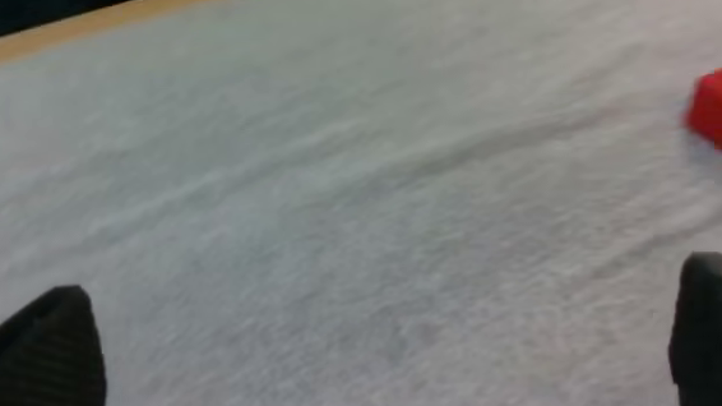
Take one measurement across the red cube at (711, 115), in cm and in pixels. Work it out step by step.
Real size ≈ 4.5 cm
Opposite edges: (711, 74), (711, 141)
Size in pixels = 141 - 74 = 67 px
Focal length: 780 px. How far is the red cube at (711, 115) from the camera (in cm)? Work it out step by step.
Distance = focal length * real size / size in pixels = 780 * 4.5 / 67 = 52.4 cm
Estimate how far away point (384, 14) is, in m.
0.693
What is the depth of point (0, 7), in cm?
73.9
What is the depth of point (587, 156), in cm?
52.8
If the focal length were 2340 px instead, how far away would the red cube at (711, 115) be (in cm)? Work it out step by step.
Distance = focal length * real size / size in pixels = 2340 * 4.5 / 67 = 157.2 cm
